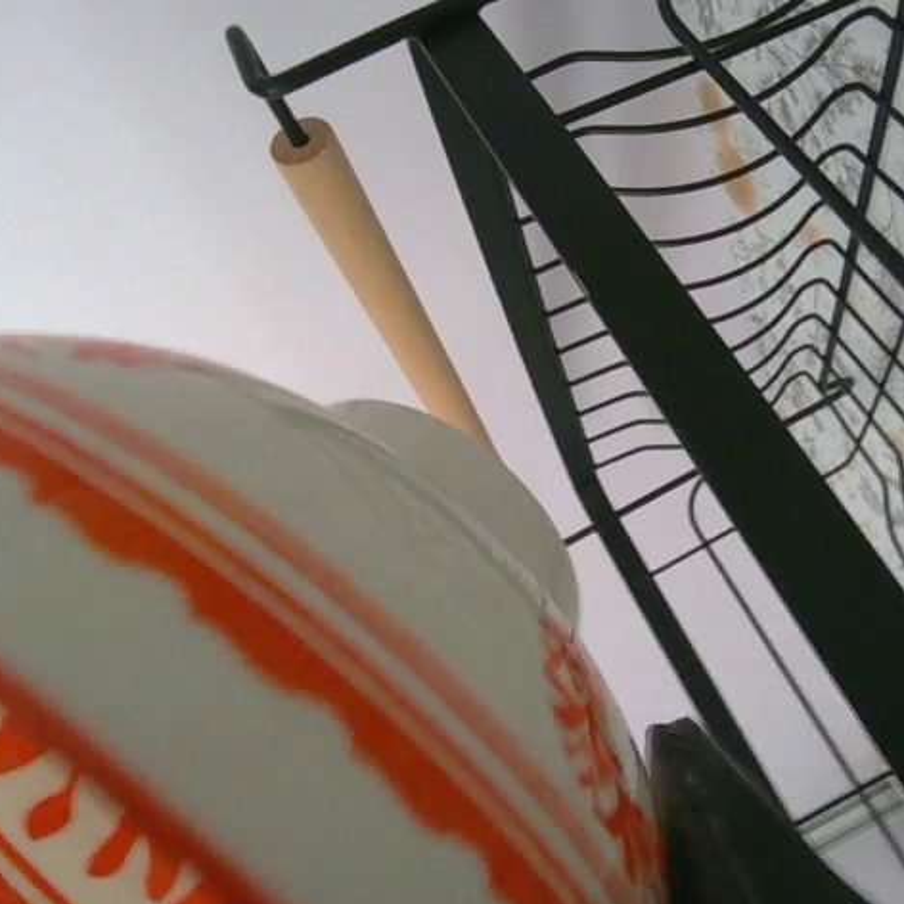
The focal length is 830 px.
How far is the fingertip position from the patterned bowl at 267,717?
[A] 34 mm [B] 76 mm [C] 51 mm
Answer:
C
